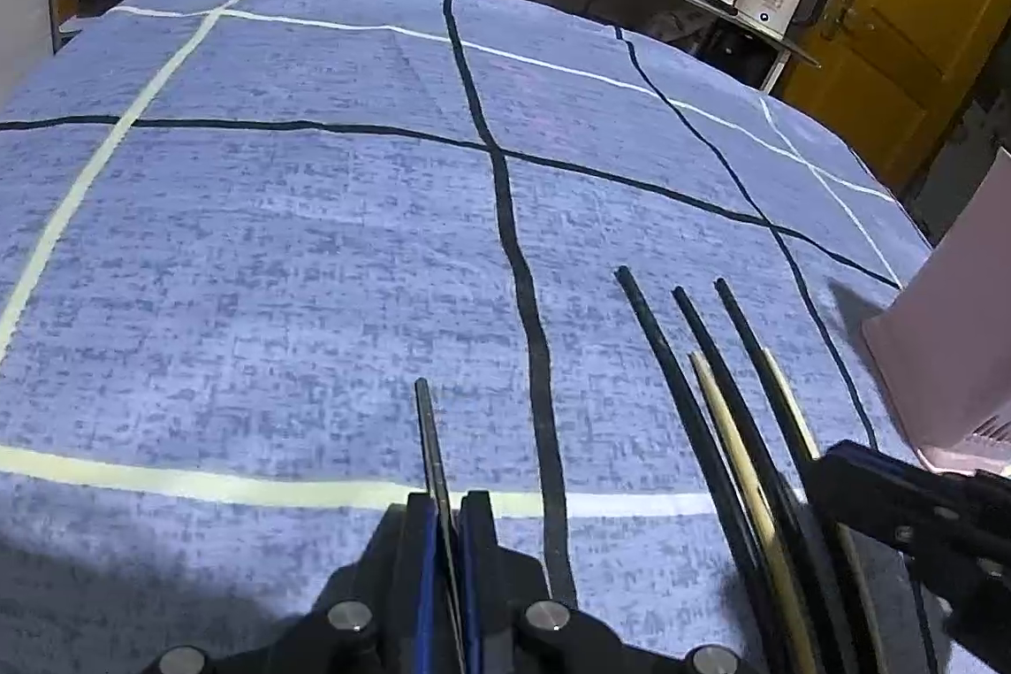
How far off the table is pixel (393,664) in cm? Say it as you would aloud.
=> four centimetres
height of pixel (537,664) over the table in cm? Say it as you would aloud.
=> four centimetres
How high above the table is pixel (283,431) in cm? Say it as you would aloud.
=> zero centimetres
